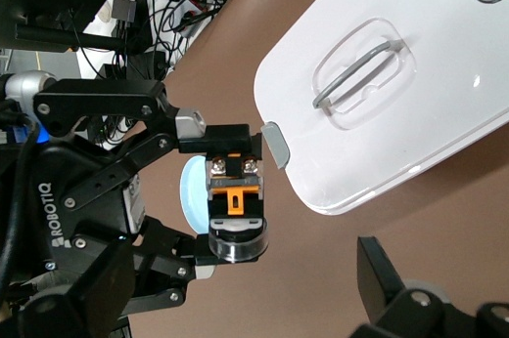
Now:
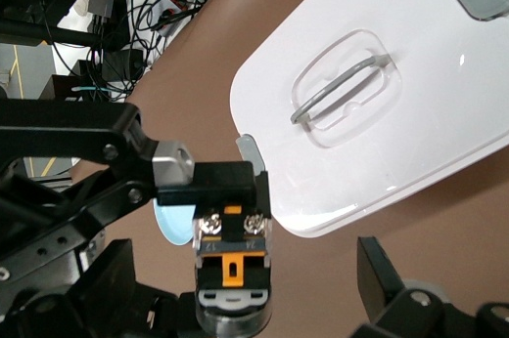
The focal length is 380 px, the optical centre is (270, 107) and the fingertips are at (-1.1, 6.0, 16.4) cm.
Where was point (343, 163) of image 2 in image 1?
[361, 143]
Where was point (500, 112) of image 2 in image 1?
[507, 87]
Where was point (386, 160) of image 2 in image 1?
[401, 139]
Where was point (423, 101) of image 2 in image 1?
[435, 81]
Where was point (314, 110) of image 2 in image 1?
[334, 95]
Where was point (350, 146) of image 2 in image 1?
[369, 126]
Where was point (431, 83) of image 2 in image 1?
[442, 64]
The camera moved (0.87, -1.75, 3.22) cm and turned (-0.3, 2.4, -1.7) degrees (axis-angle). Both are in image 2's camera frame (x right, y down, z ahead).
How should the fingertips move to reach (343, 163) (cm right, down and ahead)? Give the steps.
Same point in image 1: (361, 143)
Lens distortion: small
Corrected for the turn = (361, 143) rotated by (0.3, -2.4, 1.7) degrees = (343, 143)
Shift in y = 143 − 163 = -20 px
Pixels from centre = 143 − 107 = 36 px
Depth = (focal length × move down − pixels from centre × move ahead) ÷ shift = (380 × (-1.75) − 36 × 3.22) ÷ (-20) = (-665 − 115.92) ÷ (-20) = -780.92 ÷ (-20) = 39.0 cm
Right of the camera = (x − centre x) × depth ÷ focal length = (343 − 270) × 39.0 ÷ 380 = 7.5 cm
Down from the camera = (y − centre y) × depth ÷ focal length = (163 − 107) × 39.0 ÷ 380 = 5.7 cm
Offset = (right, down, depth) − fingertips = (7.5, 5.7, 39.0) − (-1.1, 6.0, 16.4) = (8.6, -0.3, 22.6) cm
Between the fingers? no
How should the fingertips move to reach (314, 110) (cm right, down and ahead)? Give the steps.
Same point in image 1: (334, 95)
Lens distortion: small, but the parallax is too slight for a reliable depth
Estimated depth ≈ 40.5 cm
Right of the camera = (x − centre x) × depth ÷ focal length = (314 − 270) × 40.5 ÷ 380 = 4.7 cm
Down from the camera = (y − centre y) × depth ÷ focal length = (110 − 107) × 40.5 ÷ 380 = 0.3 cm
Offset = (right, down, depth) − fingertips = (4.7, 0.3, 40.5) − (-1.1, 6.0, 16.4) = (5.8, -5.7, 24.1) cm
Between the fingers? no
